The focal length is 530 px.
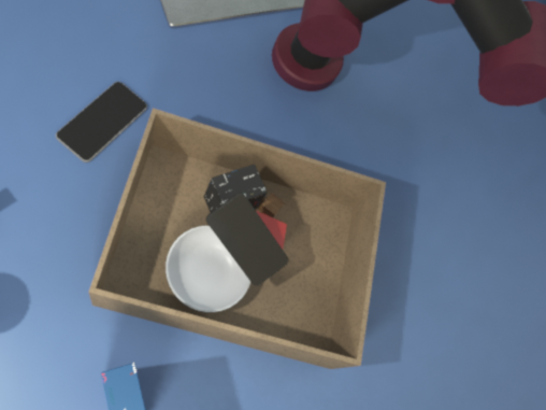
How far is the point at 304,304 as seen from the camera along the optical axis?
3.002 feet

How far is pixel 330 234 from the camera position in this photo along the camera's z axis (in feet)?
3.19

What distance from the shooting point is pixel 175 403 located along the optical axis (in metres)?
0.81

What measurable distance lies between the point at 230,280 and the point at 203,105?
0.33 m

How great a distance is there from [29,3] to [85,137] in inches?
11.58

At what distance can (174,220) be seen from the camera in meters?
0.90

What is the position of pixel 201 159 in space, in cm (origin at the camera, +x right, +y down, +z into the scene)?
(-12.8, -8.1, 94.7)

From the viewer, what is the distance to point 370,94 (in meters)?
1.10

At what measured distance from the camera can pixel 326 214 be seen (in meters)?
0.98

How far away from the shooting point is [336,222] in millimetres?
982

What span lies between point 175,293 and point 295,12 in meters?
0.65

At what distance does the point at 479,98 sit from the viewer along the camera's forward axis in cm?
117.6

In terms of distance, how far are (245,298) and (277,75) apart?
447 mm

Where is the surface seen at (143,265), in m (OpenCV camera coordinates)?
(-0.211, 0.098, 0.862)
